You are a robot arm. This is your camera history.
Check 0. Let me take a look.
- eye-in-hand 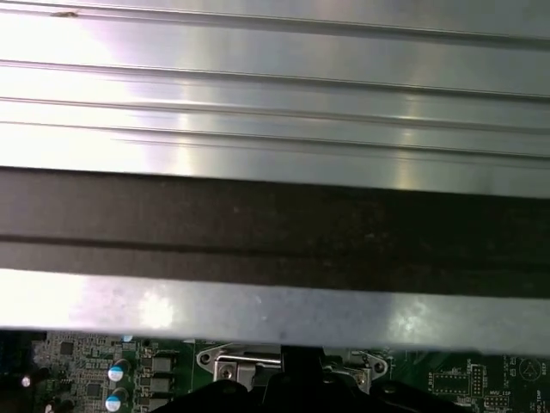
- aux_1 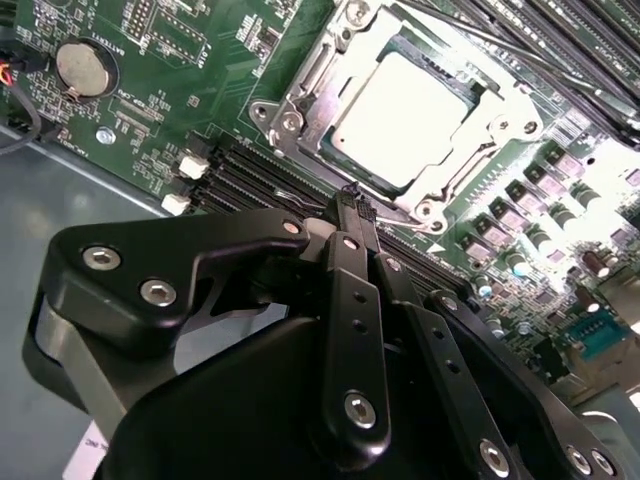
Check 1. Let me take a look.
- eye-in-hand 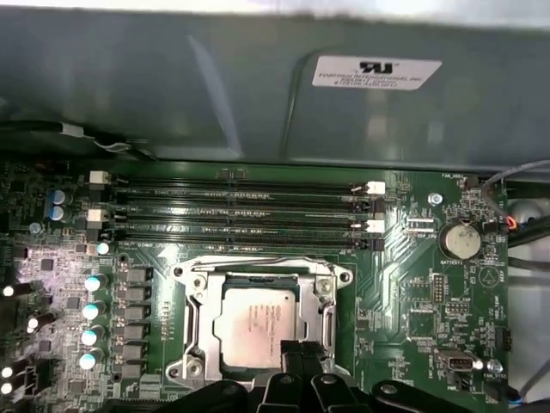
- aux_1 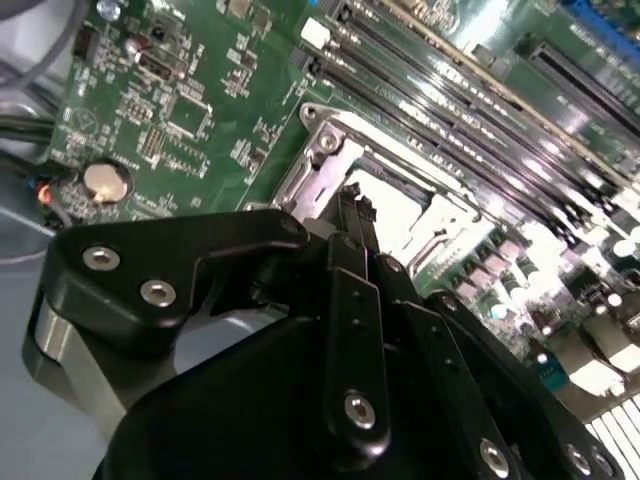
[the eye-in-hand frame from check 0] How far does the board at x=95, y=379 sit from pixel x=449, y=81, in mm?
Best guess: 275 millimetres.
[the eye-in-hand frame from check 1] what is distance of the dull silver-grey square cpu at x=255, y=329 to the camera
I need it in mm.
Maybe 184 millimetres.
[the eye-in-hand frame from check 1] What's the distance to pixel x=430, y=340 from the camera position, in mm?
The depth is 193 millimetres.
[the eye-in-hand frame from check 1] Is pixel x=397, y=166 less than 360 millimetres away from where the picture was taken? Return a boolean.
true
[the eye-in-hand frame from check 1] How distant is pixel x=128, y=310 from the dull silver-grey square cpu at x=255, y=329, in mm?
About 70 millimetres apart.
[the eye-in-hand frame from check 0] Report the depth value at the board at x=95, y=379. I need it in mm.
About 181 millimetres.
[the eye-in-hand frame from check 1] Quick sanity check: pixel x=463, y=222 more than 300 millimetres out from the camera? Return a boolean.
false
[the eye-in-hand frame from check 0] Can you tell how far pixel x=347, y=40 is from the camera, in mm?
About 219 millimetres.
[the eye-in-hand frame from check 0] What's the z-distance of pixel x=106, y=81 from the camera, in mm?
Estimated at 215 millimetres.
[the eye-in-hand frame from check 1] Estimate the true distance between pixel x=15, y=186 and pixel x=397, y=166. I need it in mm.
About 220 millimetres apart.
